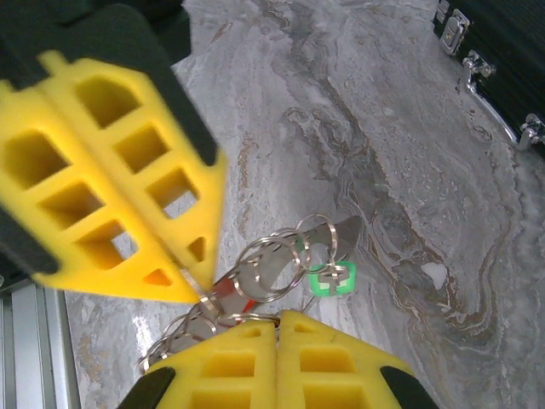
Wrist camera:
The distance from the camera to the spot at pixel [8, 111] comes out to 6 cm.
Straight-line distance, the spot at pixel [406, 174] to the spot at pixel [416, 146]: 4 cm.
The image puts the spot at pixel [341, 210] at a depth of 30 cm.
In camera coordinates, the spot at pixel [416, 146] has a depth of 33 cm.
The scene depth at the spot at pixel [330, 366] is 7 cm.
